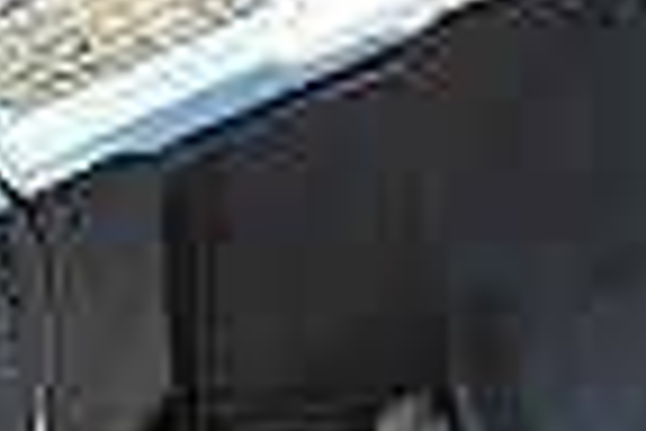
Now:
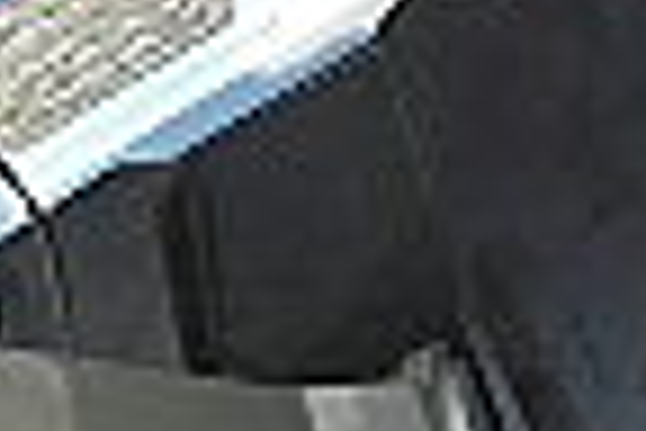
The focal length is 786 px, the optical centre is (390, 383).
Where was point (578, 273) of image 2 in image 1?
[573, 336]
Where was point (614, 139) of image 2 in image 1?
[628, 204]
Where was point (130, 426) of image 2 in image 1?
out of view
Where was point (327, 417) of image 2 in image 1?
out of view
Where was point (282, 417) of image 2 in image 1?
out of view
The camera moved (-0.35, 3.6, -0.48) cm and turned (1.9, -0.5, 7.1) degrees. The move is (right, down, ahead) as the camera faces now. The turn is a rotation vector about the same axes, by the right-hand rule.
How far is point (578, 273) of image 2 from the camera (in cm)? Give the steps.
Same point in image 1: (573, 336)
Lens distortion: small
Corrected for the turn = (573, 336) rotated by (-1.9, 0.5, -7.1) degrees = (574, 339)
Shift in y = 339 - 273 = 66 px
Pixels from centre = 339 - 383 = -44 px
Depth = (focal length * move down - pixels from centre * move ahead) / shift = (786 * 3.6 - (-44) * (-0.48)) / 66 = (2829.6 - 21.12) / 66 = 2808.48 / 66 = 42.6 cm
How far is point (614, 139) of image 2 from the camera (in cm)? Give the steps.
Same point in image 1: (628, 204)
Lens distortion: small
Corrected for the turn = (628, 204) rotated by (-1.9, 0.5, -7.1) degrees = (611, 203)
Shift in y = 203 - 139 = 64 px
Pixels from centre = 203 - 383 = -180 px
Depth = (focal length * move down - pixels from centre * move ahead) / shift = (786 * 3.6 - (-180) * (-0.48)) / 64 = (2829.6 - 86.4) / 64 = 2743.2 / 64 = 42.9 cm
